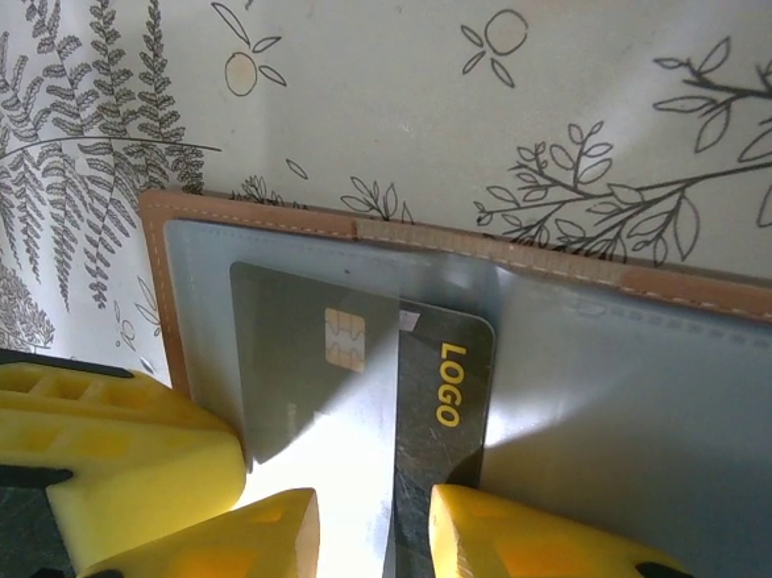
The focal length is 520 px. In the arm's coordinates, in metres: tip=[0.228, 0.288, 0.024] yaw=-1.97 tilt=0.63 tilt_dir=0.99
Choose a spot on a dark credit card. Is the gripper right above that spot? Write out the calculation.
Dark credit card: pixel (440, 395)
Going straight down, the gripper lands at: (402, 487)
Error right in the picture ≈ 0.008 m
Error up in the picture ≈ 0.023 m
Picture right, in the arm's axes = (cos(yaw), sin(yaw)) = (cos(-1.97), sin(-1.97)) = (-0.389, -0.921)
Picture up, in the arm's axes = (-sin(yaw), cos(yaw)) = (0.921, -0.389)
Move = error right · picture right + error up · picture up = 0.008 · (-0.389, -0.921) + 0.023 · (0.921, -0.389) = (0.018, -0.016) m
Target = tip + move = (0.228, 0.288) + (0.018, -0.016) = (0.246, 0.272) m
Length of the move = √(0.018² + (-0.016)²) = 0.024 m
Lined up (within 0.02 m)? 0.024 ≥ 0.02, so no
